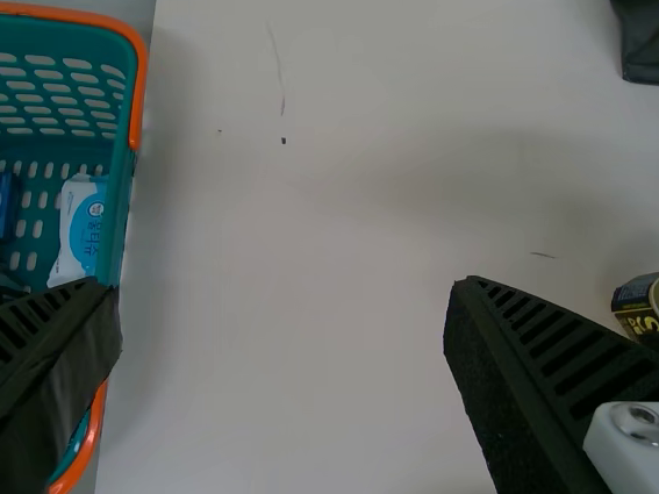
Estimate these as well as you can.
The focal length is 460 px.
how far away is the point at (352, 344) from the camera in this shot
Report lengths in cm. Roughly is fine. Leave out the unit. 37
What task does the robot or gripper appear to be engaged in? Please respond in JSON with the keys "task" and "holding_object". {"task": "unclear; the open gripper is positioned over a mostly bare white surface", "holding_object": false}
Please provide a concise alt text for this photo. A view from above shows two dark gripper fingers over a white surface, with a teal and orange basket at the left and a partly visible can at the right.
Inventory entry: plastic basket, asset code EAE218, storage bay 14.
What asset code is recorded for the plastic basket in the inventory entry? The asset code recorded for the plastic basket is EAE218.
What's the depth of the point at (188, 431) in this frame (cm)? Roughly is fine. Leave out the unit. 34
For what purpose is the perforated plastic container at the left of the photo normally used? It is normally used for holding, storing or carrying items.
